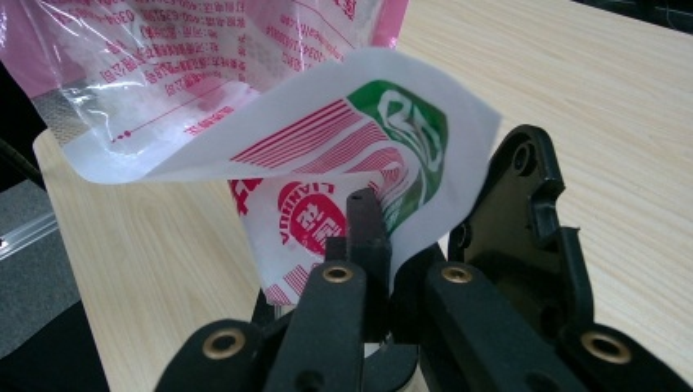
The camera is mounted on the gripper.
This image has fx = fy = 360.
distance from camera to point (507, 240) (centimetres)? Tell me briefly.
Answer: Measured from the camera, point (507, 240) is 8.8 cm away.
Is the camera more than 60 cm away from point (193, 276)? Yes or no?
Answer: no
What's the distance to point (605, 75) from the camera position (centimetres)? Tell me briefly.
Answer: The camera sees point (605, 75) at a depth of 34.5 cm.
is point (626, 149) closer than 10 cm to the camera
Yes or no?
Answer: no
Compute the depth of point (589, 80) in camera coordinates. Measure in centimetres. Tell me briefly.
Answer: From where the picture was taken, point (589, 80) is about 34.4 cm away.
